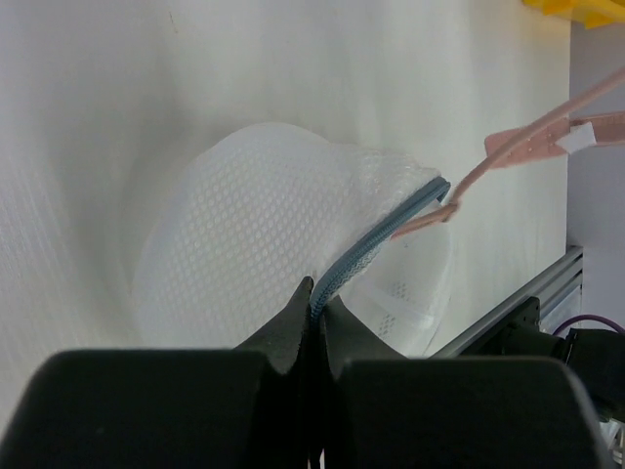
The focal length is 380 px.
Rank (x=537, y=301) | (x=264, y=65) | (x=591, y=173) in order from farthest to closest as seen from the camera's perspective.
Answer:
(x=591, y=173) > (x=537, y=301) > (x=264, y=65)

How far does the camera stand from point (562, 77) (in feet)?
1.77

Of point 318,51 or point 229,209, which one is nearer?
point 229,209

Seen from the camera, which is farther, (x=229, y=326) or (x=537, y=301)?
(x=537, y=301)

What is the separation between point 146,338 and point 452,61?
0.35m

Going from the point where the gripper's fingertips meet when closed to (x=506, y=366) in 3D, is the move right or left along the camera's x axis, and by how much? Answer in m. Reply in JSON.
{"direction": "right", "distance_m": 0.018}

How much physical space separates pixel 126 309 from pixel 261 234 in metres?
0.09

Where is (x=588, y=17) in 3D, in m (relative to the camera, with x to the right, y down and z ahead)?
(0.349, -0.283, 0.489)

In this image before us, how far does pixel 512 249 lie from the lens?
493mm

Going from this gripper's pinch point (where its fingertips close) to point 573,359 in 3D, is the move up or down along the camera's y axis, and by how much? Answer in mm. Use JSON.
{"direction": "down", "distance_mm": 111}

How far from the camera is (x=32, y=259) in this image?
0.17 meters

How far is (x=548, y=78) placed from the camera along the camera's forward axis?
1.667 feet

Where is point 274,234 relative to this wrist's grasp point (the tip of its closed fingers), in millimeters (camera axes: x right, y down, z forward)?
(-19, -19, 31)

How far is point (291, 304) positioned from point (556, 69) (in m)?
0.59

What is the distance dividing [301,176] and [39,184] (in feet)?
0.39

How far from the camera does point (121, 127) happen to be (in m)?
0.19

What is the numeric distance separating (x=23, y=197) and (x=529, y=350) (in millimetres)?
491

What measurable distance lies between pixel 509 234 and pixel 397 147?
0.806 feet

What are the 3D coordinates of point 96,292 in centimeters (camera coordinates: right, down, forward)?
(-11.1, 2.8, 19.0)

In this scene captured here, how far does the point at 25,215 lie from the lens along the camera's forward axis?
0.17 m

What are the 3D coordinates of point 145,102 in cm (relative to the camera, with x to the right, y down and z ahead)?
(-8.9, -6.9, 19.5)

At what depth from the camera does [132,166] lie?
0.20 m

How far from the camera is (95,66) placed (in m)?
0.18

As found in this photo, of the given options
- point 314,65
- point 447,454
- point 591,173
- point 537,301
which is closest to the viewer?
point 447,454

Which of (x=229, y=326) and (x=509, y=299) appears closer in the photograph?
(x=229, y=326)

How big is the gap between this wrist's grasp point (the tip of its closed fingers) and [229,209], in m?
0.07

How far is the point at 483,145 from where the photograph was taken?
1.361 ft
